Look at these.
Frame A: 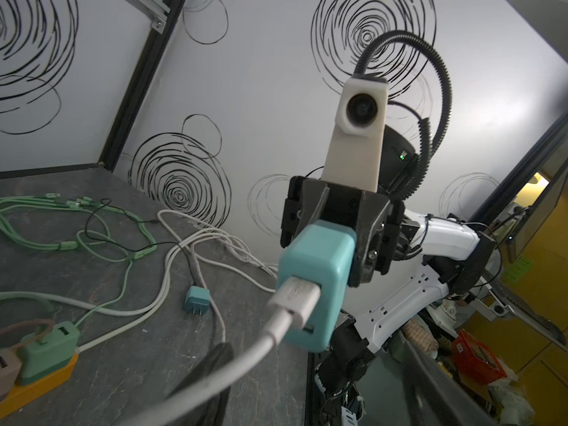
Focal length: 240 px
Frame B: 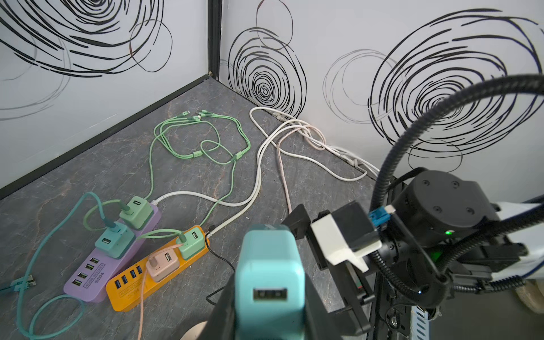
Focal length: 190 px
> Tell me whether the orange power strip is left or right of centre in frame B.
left
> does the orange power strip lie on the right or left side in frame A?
left
